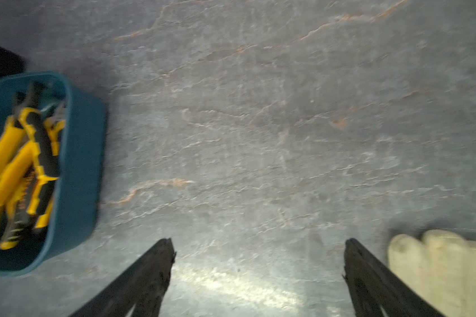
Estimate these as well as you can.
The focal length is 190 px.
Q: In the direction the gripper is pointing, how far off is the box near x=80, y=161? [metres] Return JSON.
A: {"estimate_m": 0.155}
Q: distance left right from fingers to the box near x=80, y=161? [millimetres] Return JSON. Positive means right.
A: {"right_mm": -240}
